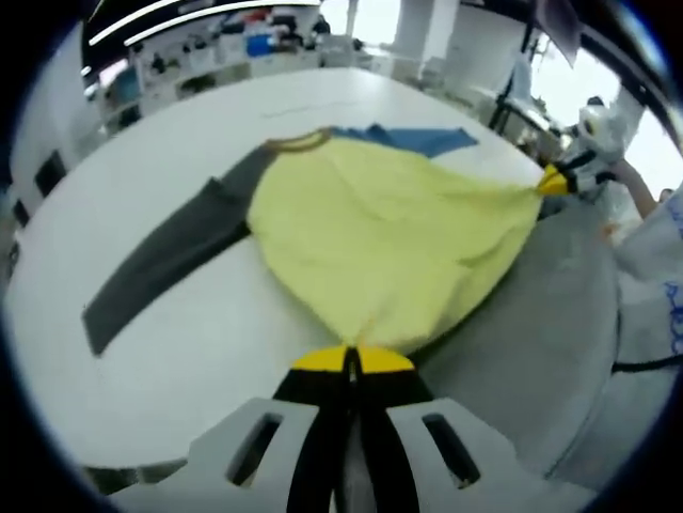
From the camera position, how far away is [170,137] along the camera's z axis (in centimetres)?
42.1

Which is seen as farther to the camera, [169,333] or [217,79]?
[217,79]

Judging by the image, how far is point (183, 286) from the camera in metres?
0.21

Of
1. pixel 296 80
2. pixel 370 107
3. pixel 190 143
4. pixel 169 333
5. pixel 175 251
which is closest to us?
pixel 169 333

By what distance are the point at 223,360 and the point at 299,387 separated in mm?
157

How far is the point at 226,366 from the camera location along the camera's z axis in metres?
0.17

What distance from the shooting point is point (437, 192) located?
0.34 metres

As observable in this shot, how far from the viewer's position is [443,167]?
41.0 centimetres

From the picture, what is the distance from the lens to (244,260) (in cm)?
24.3

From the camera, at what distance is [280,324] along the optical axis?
0.21 metres

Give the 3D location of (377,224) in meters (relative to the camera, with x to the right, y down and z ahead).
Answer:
(0.035, -0.032, 0.286)

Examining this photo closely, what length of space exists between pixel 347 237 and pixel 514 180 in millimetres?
488

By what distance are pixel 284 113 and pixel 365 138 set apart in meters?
0.24

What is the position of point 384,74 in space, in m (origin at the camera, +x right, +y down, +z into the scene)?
(0.474, -2.389, 2.392)

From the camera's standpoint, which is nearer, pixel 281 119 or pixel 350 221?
pixel 350 221

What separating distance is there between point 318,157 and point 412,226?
204mm

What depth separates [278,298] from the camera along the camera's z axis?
0.22m

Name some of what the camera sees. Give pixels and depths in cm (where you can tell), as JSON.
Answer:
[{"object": "long-sleeved shirt", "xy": [395, 241]}, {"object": "dark grey sleeve", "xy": [160, 262], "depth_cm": 21.8}, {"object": "white table", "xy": [215, 321], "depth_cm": 19.6}]
